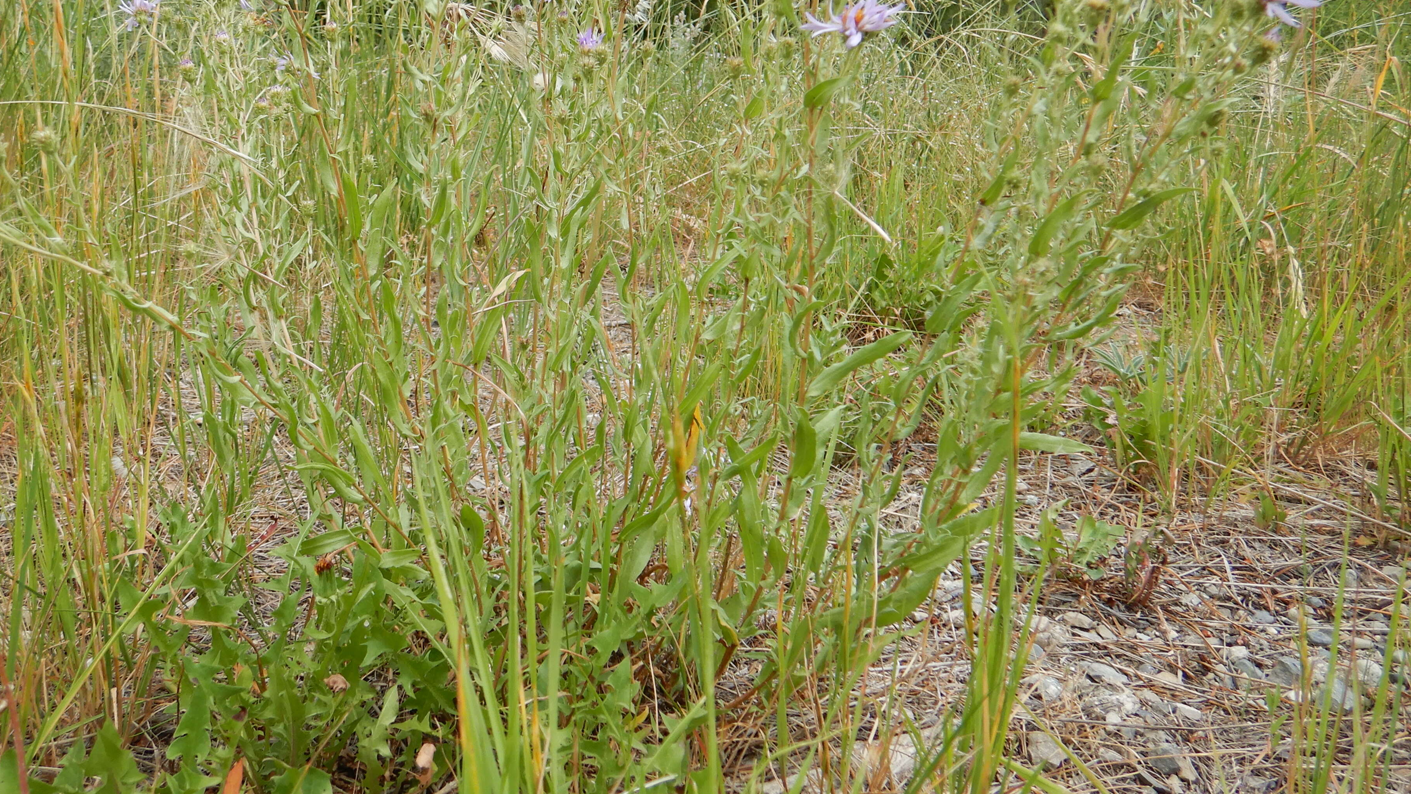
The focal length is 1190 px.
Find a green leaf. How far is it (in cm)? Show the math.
Position in the image: (856, 364)
Edges: (810, 390), (909, 333)
Size in pixels = sqrt((909 - 810)^2 + (390 - 333)^2) = 114 px
Actual size ≈ 4.5 cm
Depth = focal length * actual size / size in pixels = 1190 * 4.5 / 114 = 47.0 cm
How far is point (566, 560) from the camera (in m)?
0.525
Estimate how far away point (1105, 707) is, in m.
0.533
